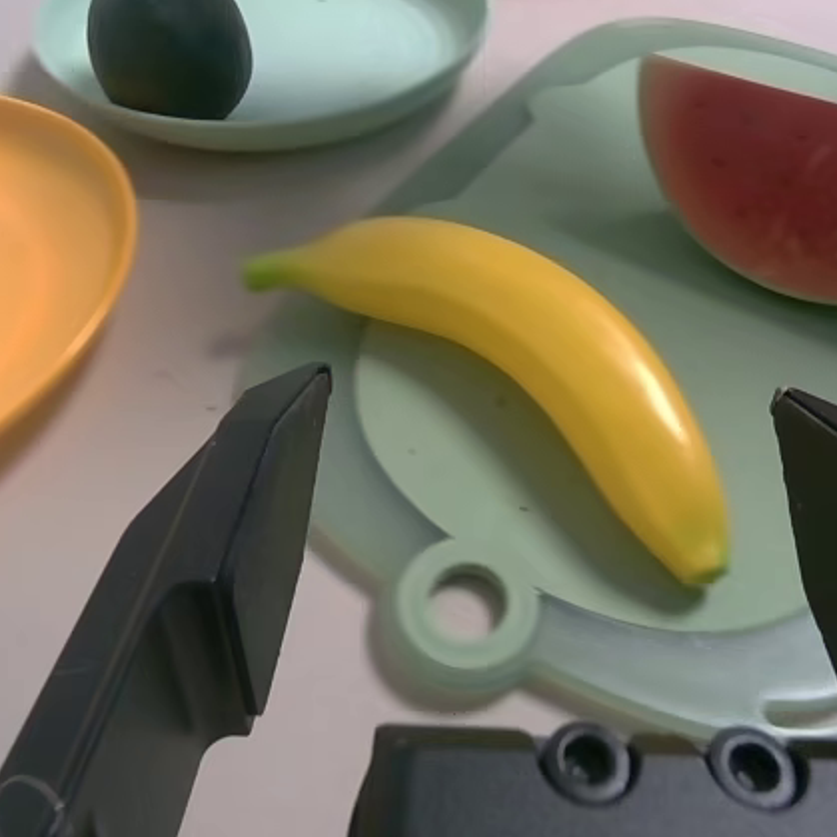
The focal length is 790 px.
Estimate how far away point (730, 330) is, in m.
0.25
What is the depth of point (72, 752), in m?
0.06
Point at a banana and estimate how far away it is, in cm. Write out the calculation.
Pixel: (508, 330)
Edges: (338, 229), (721, 493)
Size in pixels = √((721 − 338)² + (493 − 229)²) = 465 px
Real size ≈ 13.3 cm
Depth = focal length × real size / size in pixels = 790 × 13.3 / 465 = 22.6 cm
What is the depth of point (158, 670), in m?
0.08
